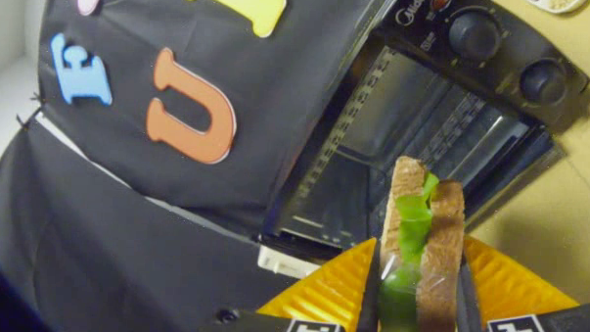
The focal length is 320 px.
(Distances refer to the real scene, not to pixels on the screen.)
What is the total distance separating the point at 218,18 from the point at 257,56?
13.9cm

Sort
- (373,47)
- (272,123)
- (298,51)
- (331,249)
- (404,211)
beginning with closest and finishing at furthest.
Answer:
1. (404,211)
2. (373,47)
3. (331,249)
4. (298,51)
5. (272,123)

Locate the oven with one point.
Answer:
[438, 88]

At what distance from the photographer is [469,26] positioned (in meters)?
0.144

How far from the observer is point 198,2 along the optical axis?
2.013 feet

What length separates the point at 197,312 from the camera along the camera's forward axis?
0.825m

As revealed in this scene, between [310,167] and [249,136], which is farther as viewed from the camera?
[249,136]

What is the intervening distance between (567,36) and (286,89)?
56.5cm

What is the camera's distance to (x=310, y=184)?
26.3 cm

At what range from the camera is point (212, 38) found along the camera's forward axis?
25.42 inches

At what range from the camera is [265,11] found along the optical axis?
587 millimetres

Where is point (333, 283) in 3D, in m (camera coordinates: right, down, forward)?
(0.010, 0.049, 0.109)

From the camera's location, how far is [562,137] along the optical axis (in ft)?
0.657

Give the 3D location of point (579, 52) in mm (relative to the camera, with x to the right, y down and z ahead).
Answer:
(274, -121, 193)

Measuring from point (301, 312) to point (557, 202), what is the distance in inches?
9.04

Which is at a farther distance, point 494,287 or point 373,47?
point 373,47

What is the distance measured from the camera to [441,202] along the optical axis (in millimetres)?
117

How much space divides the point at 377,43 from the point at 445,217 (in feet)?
0.383
